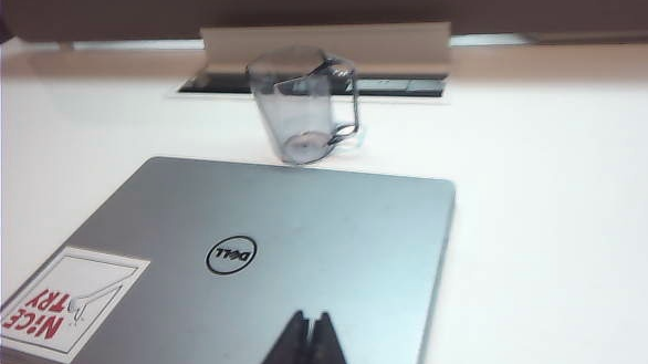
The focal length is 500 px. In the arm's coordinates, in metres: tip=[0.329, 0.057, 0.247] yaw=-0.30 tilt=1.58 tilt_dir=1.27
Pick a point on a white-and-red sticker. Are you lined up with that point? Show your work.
White-and-red sticker: at (69, 302)
Going straight down, the gripper lands: below the picture
Offset right in the picture ≈ -0.241 m
Offset up in the picture ≈ 0.196 m
Picture right, in the arm's axes = (cos(yaw), sin(yaw)) = (cos(-0.30), sin(-0.30)) = (0.955, -0.296)
Picture up, in the arm's axes = (-sin(yaw), cos(yaw)) = (0.296, 0.955)
Move = offset right × picture right + offset up × picture up = -0.241 × (0.955, -0.296) + 0.196 × (0.296, 0.955) = (-0.172, 0.259) m
Goal = tip + move = (0.329, 0.057) + (-0.172, 0.259) = (0.157, 0.316) m
Distance to move = √((-0.172)² + 0.259²) = 0.311 m
Lined up (within 0.02 m)? 0.311 ≥ 0.02, so no
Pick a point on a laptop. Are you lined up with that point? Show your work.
Laptop: at (278, 260)
Going straight down, the gripper lands: below the picture
Offset right in the picture ≈ -0.083 m
Offset up in the picture ≈ 0.219 m
Picture right, in the arm's axes = (cos(yaw), sin(yaw)) = (cos(-0.30), sin(-0.30)) = (0.955, -0.296)
Picture up, in the arm's axes = (-sin(yaw), cos(yaw)) = (0.296, 0.955)
Move = offset right × picture right + offset up × picture up = -0.083 × (0.955, -0.296) + 0.219 × (0.296, 0.955) = (-0.014, 0.234) m
Goal = tip + move = (0.329, 0.057) + (-0.014, 0.234) = (0.315, 0.291) m
Distance to move = √((-0.014)² + 0.234²) = 0.234 m
Lined up (within 0.02 m)? 0.234 ≥ 0.02, so no
